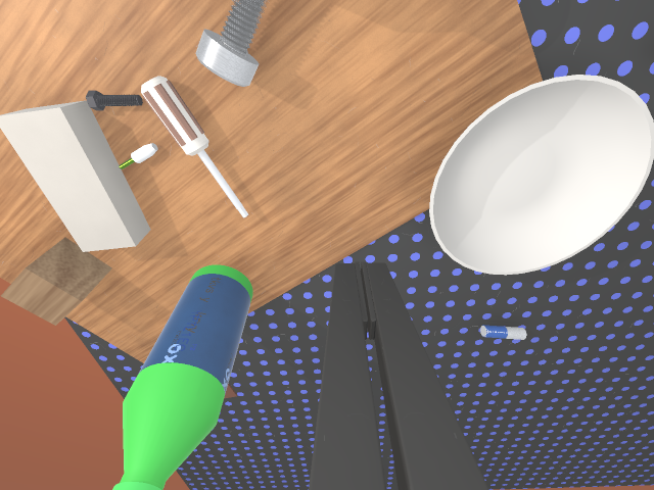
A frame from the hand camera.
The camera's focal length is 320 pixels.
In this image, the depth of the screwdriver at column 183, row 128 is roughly 23.8 cm.
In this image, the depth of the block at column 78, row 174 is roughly 24.8 cm.
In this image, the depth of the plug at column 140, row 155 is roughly 26.1 cm.
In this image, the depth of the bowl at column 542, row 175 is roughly 27.7 cm.
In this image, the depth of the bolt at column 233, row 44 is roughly 20.5 cm.
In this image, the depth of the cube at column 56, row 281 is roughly 28.7 cm.
